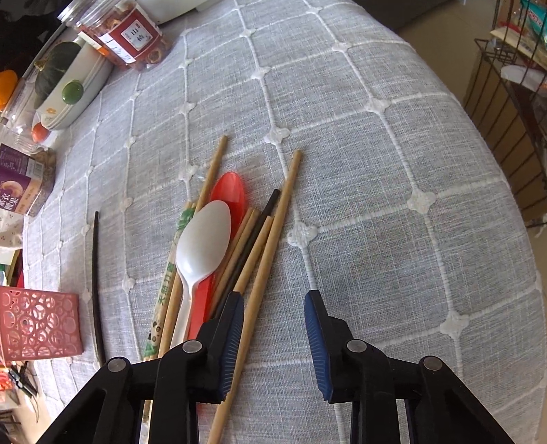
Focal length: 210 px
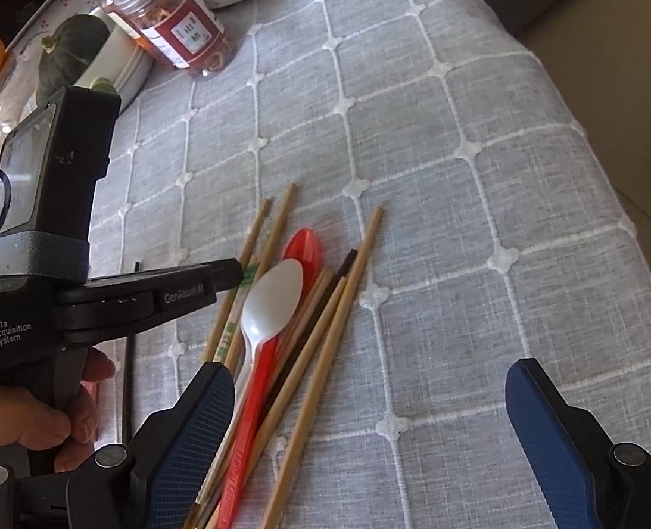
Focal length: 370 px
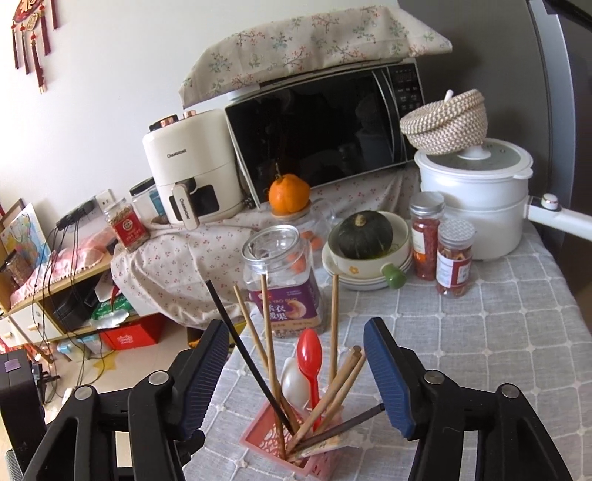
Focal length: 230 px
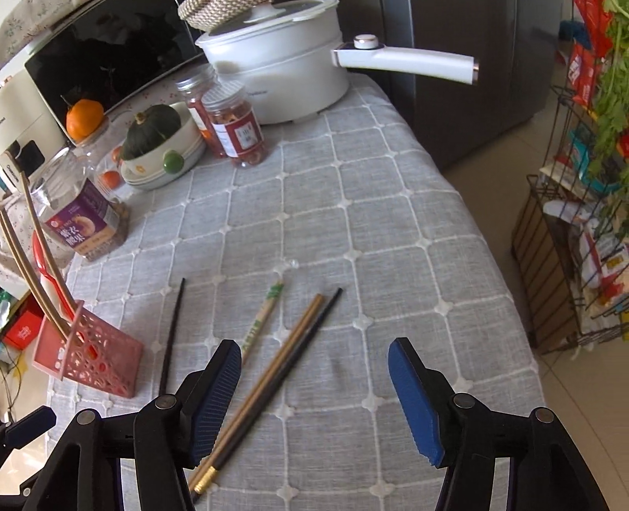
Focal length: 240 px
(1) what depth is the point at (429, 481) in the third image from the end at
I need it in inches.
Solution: 7.5in
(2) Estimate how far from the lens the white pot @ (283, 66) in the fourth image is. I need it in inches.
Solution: 13.4in
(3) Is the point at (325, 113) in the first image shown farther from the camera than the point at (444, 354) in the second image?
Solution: Nope
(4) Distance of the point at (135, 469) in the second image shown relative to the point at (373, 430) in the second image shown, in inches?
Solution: 6.3in
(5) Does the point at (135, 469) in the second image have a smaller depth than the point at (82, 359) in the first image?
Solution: Yep
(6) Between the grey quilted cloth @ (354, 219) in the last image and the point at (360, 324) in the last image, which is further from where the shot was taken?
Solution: The grey quilted cloth @ (354, 219) in the last image
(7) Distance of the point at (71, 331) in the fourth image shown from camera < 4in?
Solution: Nope
